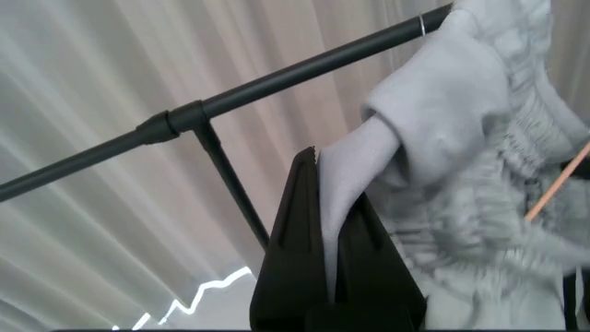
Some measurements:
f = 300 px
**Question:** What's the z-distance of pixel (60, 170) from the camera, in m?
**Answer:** Measured from the camera, pixel (60, 170) is 0.420 metres away.

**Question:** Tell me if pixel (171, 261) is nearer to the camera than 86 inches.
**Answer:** Yes

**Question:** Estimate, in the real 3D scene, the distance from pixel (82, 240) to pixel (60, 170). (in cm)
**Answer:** The distance separating pixel (82, 240) and pixel (60, 170) is roughly 100.1 centimetres.

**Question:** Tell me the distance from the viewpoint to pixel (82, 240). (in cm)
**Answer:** The camera sees pixel (82, 240) at a depth of 121.3 centimetres.

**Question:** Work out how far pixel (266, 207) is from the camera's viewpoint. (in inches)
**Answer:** The z-distance from the camera to pixel (266, 207) is 54.9 inches.

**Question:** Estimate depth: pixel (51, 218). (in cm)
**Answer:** The distance from the camera to pixel (51, 218) is 113.2 centimetres.

